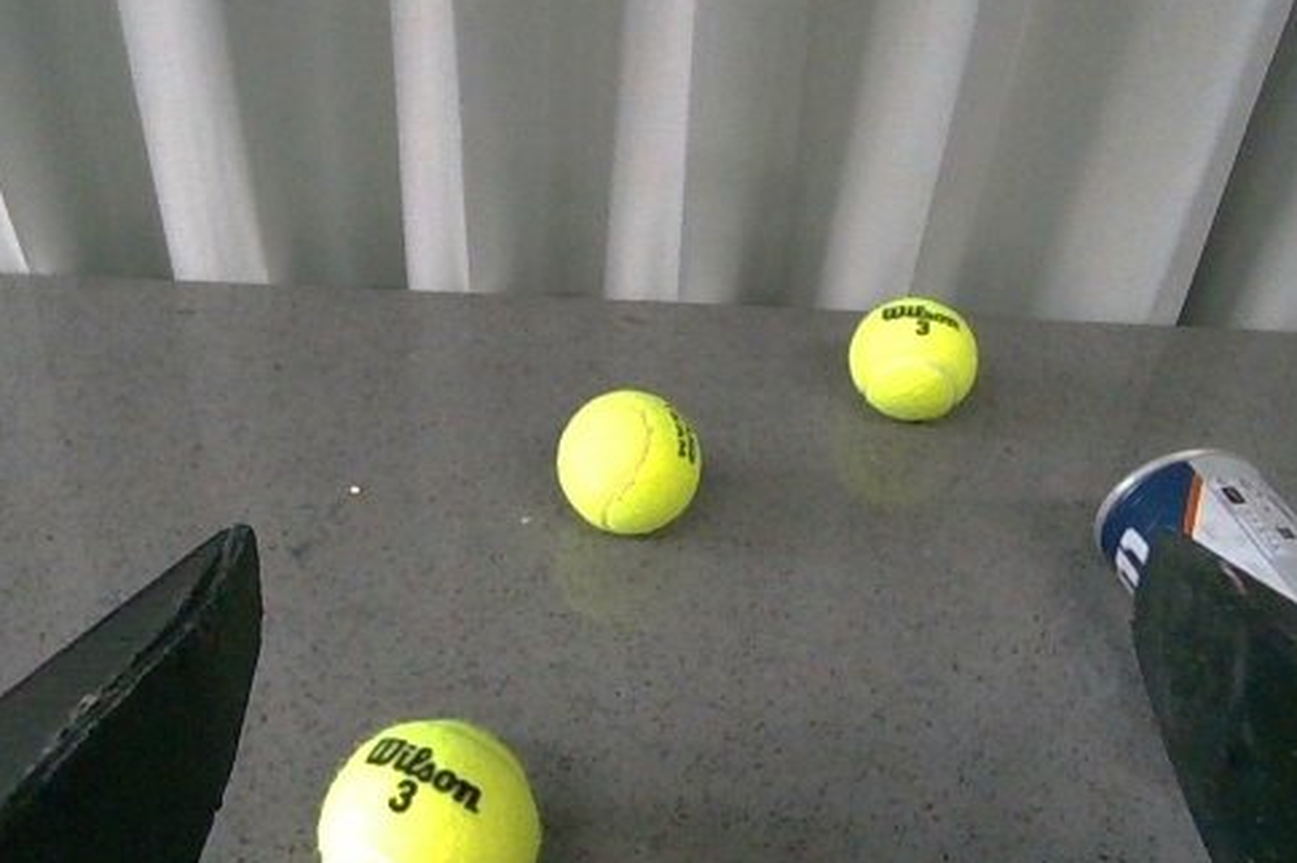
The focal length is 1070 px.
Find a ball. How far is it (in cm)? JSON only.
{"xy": [427, 834], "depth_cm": 31.0}
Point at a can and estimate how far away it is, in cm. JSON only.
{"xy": [1236, 529], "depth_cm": 39.1}
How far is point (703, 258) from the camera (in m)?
0.702
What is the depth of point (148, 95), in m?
0.647
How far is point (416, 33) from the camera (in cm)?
61.9
